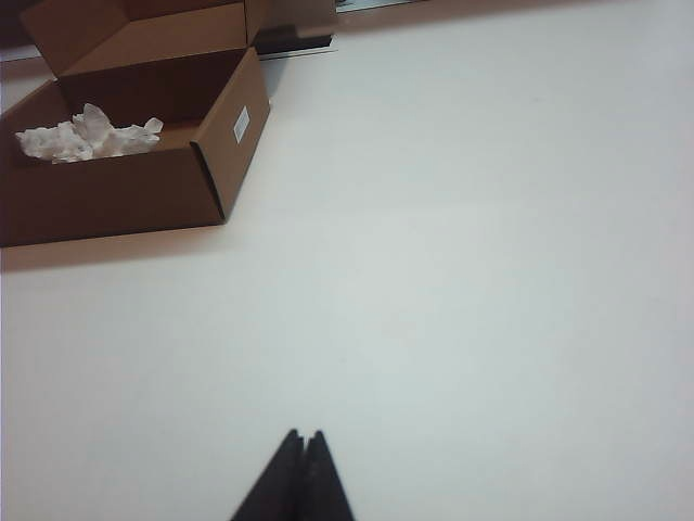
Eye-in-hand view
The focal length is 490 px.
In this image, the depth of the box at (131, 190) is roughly 328mm.
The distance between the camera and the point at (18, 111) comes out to 424mm.
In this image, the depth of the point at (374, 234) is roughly 311mm.
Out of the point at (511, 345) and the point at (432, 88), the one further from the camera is the point at (432, 88).
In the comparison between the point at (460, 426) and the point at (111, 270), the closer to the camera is the point at (460, 426).
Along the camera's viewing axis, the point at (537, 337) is 234mm out.
